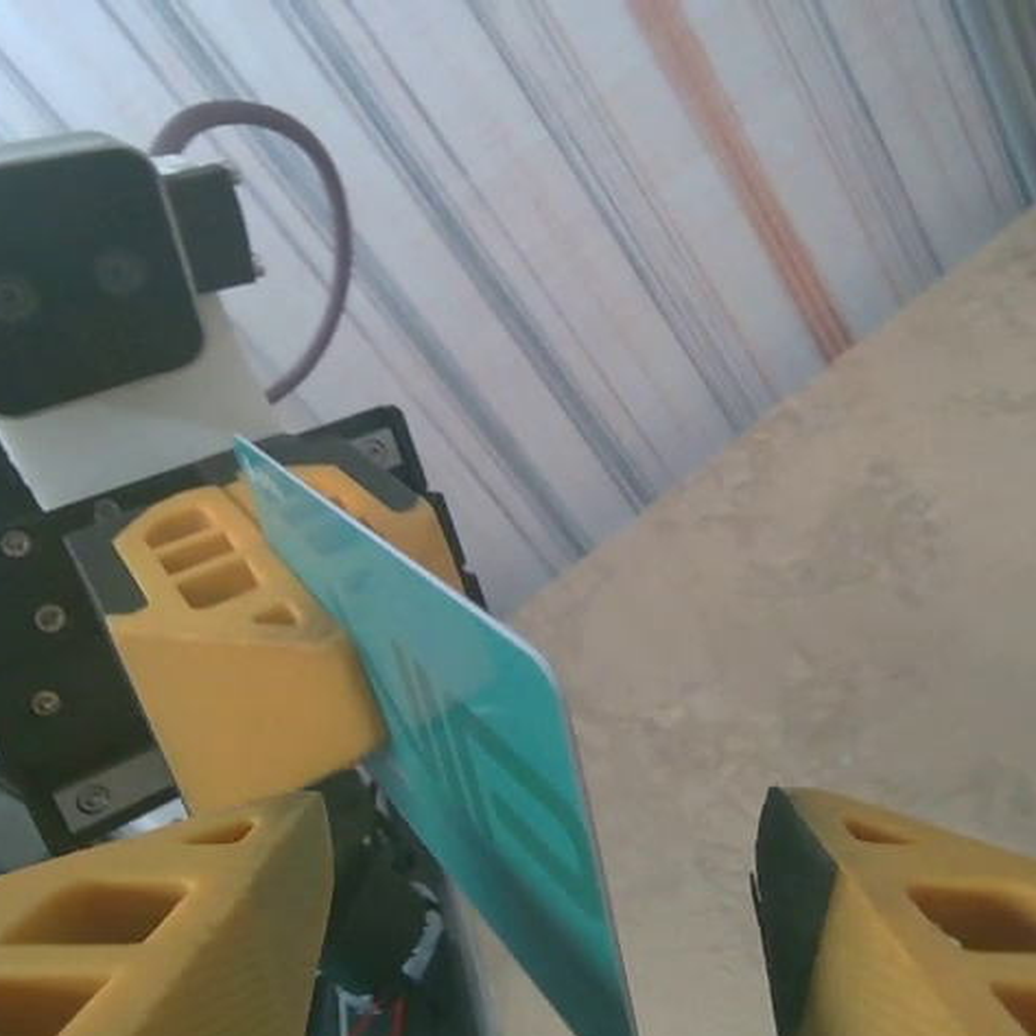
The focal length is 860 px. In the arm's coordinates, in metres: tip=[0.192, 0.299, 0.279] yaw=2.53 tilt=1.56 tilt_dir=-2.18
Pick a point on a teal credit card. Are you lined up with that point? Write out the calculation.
Teal credit card: at (477, 770)
Spot straight below the gripper: (549, 829)
Offset right in the image ≈ 0.001 m
Offset up in the image ≈ -0.005 m, after correcting for the viewing angle (in raw pixels, the point is above the landing spot)
Image right, in the arm's axes = (cos(yaw), sin(yaw)) = (cos(2.53), sin(2.53)) = (-0.819, 0.574)
Image up, in the arm's axes = (-sin(yaw), cos(yaw)) = (-0.574, -0.819)
Move = offset right * image right + offset up * image up = 0.001 * (-0.819, 0.574) + (-0.005) * (-0.574, -0.819) = (0.002, 0.005) m
Goal = tip + move = (0.192, 0.299) + (0.002, 0.005) = (0.194, 0.304) m
Distance to move = sqrt(0.002^2 + 0.005^2) = 0.005 m
Lined up (within 0.02 m)? 0.005 < 0.02, so yes
